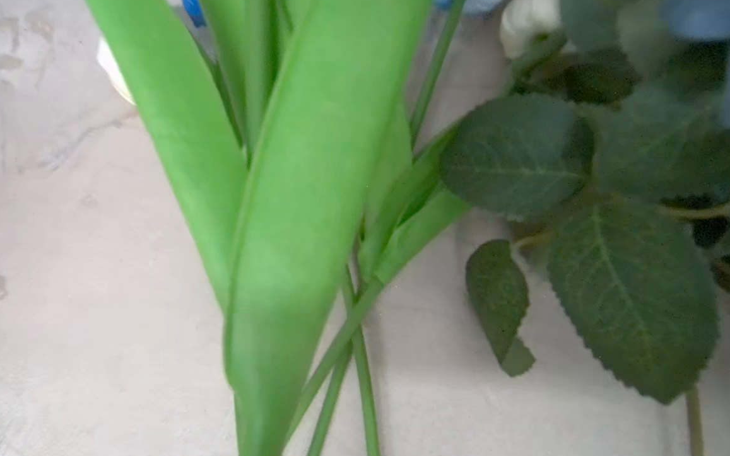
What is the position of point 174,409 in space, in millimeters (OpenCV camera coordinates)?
(-80, 72, 161)

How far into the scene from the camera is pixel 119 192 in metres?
0.19

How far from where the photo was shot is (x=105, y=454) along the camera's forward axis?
15.5 centimetres

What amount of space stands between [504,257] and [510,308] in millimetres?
15

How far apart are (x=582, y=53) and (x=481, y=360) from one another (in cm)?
10.3

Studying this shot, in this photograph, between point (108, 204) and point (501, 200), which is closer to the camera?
point (501, 200)

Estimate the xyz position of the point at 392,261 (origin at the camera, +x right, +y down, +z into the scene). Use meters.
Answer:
(0.008, 0.012, 0.162)

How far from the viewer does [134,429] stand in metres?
0.16

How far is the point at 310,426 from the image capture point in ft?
0.54

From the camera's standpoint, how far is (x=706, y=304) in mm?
120

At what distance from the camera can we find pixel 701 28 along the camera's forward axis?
118 millimetres

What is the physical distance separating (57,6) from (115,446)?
0.720ft

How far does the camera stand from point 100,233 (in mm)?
180

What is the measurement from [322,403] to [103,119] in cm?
16.6

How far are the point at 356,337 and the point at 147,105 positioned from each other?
11.8 cm

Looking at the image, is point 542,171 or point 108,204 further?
point 108,204

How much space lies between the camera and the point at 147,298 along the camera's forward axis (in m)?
0.17

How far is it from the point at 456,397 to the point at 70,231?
0.604 feet

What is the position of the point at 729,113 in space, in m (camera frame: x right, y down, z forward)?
(0.072, -0.021, 0.111)

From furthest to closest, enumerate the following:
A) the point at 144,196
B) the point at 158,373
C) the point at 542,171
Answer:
the point at 144,196 → the point at 158,373 → the point at 542,171

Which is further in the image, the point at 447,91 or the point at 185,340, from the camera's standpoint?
the point at 447,91

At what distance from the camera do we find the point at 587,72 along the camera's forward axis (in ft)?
0.54

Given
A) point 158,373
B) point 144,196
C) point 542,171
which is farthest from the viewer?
point 144,196
